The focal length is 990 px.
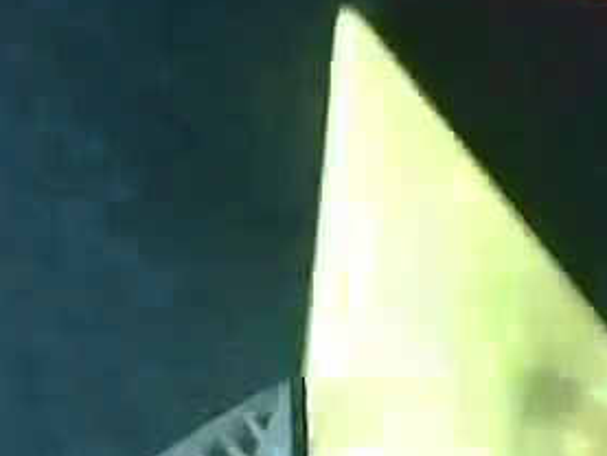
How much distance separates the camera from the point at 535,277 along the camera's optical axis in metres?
0.122

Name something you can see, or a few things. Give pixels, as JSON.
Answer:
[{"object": "yellow triangle", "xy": [417, 251]}]

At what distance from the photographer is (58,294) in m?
0.157

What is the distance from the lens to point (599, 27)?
126 millimetres

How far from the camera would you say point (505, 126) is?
0.430 ft

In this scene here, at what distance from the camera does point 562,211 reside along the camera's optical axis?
0.438ft

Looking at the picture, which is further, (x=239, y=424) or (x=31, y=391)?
(x=31, y=391)

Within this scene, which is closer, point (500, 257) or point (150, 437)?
point (500, 257)

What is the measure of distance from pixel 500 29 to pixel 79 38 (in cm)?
5.8

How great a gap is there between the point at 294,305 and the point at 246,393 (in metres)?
0.017

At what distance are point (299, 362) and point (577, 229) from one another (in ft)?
0.154

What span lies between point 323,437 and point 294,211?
0.034 meters

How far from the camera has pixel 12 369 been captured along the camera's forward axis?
163 mm

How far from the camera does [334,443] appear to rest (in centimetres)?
12.9

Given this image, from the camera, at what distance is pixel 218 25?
137mm

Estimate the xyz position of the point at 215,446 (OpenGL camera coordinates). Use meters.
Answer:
(-0.010, -0.025, -0.114)

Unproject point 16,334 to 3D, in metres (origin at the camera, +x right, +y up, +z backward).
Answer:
(-0.045, -0.017, -0.161)
